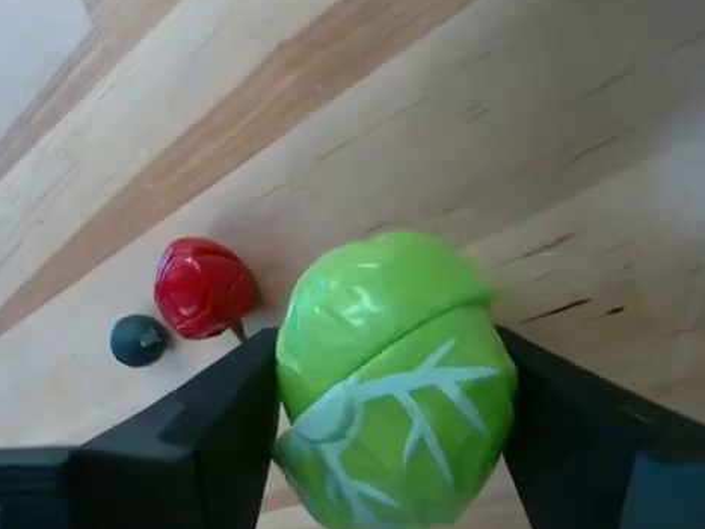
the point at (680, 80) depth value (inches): 3.4
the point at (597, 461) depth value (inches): 2.6
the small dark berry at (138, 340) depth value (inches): 5.4
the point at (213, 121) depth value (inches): 4.9
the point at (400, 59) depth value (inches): 4.1
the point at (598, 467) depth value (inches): 2.6
